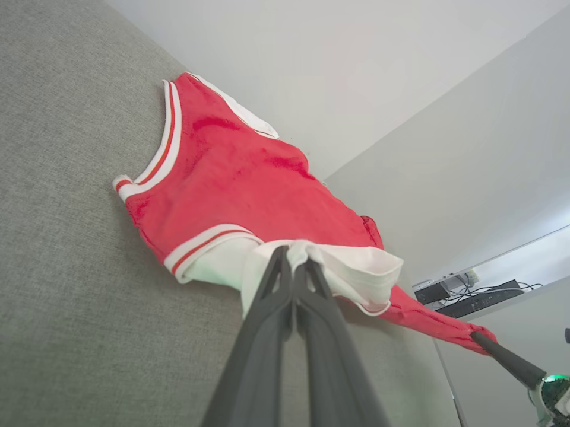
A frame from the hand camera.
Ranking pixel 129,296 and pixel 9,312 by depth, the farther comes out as pixel 129,296.
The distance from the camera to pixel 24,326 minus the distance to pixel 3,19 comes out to -61 mm.
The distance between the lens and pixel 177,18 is 483 mm.
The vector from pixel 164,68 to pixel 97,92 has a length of 114 mm.
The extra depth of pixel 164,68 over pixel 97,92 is 92 mm.
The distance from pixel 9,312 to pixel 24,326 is 9 mm.
